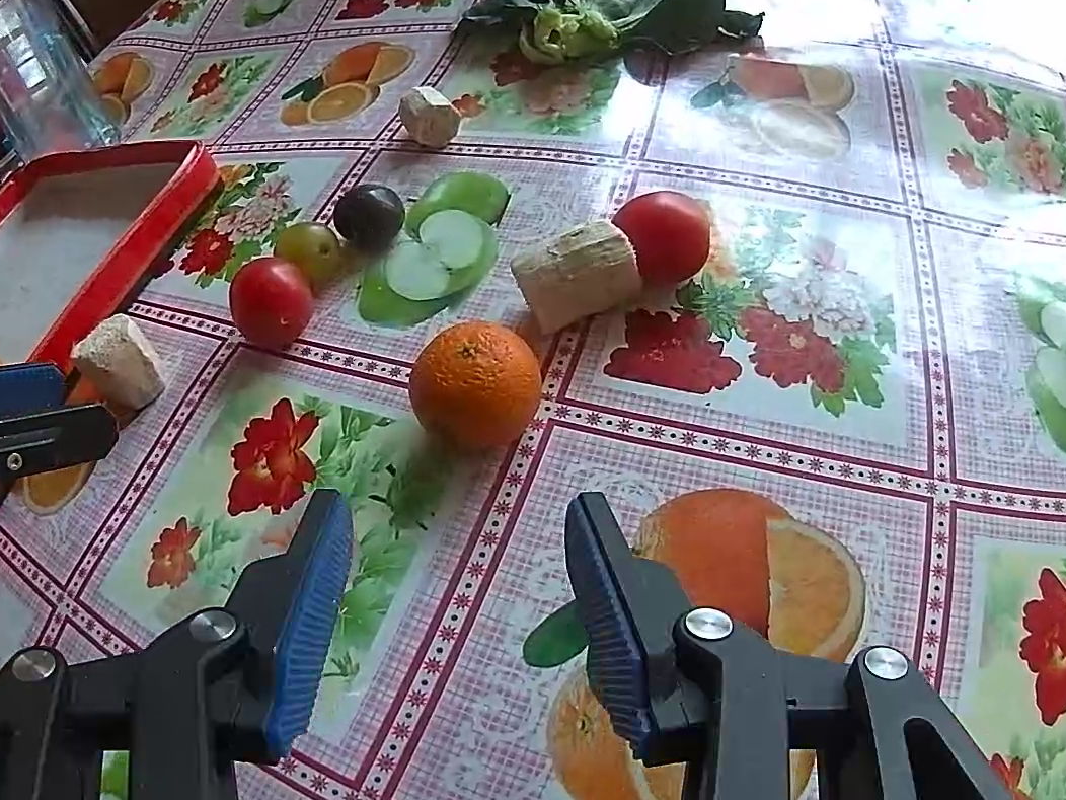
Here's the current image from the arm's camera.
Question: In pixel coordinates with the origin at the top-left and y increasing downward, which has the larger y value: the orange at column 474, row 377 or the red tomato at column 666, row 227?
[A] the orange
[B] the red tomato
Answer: A

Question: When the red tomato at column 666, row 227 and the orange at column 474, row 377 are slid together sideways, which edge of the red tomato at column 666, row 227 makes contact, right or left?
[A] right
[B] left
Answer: B

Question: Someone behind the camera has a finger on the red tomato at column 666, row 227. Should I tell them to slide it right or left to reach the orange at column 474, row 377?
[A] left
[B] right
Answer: A

